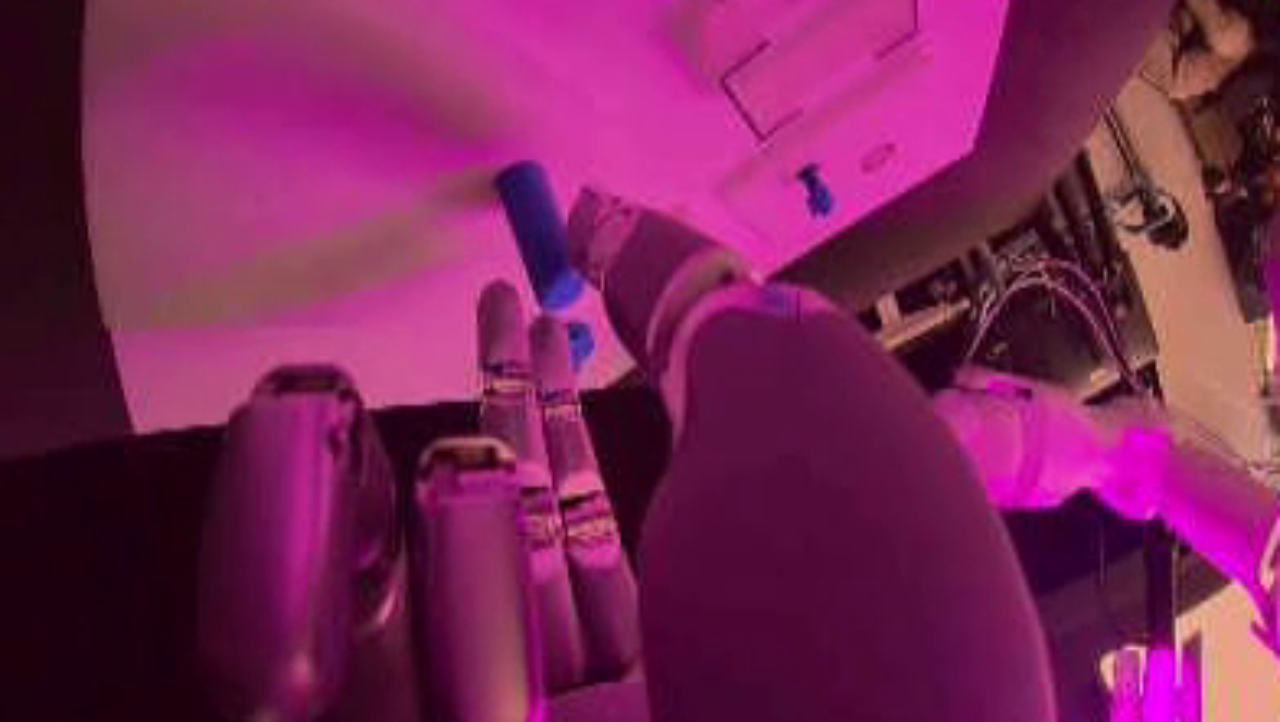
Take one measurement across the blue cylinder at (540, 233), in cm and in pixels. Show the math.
Actual size: about 4.2 cm
Edge pixels: (516, 164), (566, 305)
Size in the image = sqrt((566 - 516)^2 + (305 - 164)^2) = 150 px
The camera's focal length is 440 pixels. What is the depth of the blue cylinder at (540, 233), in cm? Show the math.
Distance = focal length * actual size / size in the image = 440 * 4.2 / 150 = 12.3 cm
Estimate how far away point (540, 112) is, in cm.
12.1
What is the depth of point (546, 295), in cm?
12.0
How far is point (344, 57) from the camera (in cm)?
7.3
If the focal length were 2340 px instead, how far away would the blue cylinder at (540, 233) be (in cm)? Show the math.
Distance = focal length * actual size / size in the image = 2340 * 4.2 / 150 = 65.5 cm
